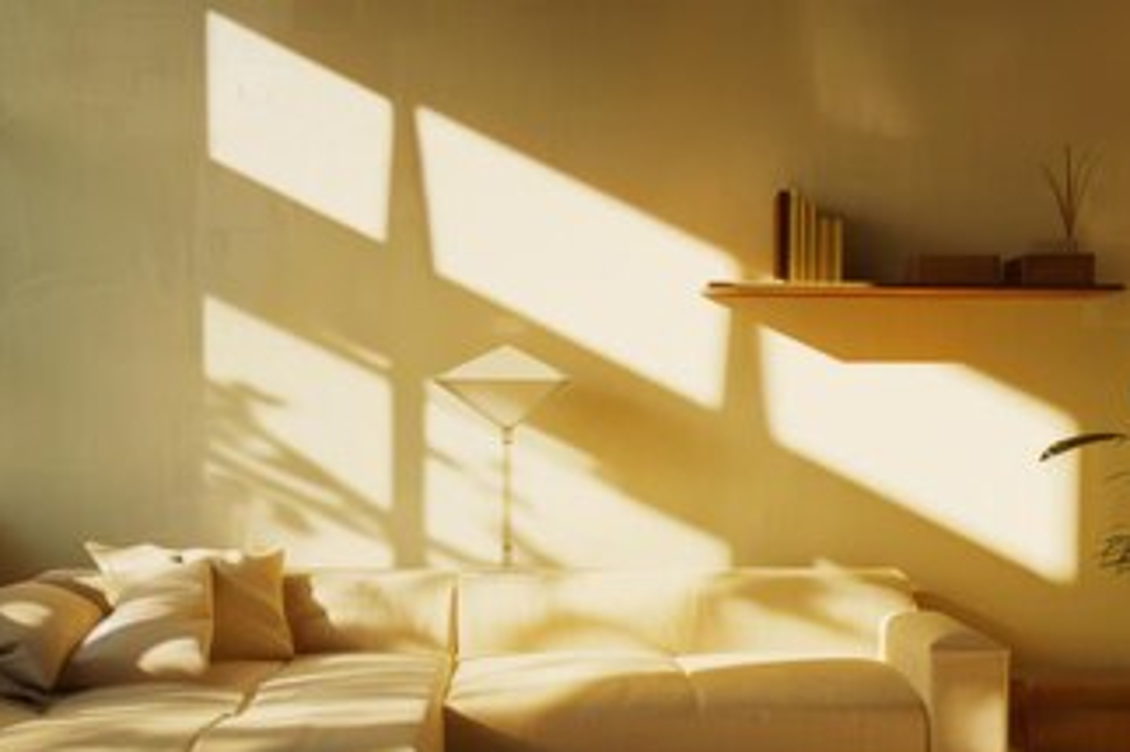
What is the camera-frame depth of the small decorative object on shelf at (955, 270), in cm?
602.7
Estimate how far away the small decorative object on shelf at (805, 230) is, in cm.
600.8
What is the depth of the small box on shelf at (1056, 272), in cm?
605.9
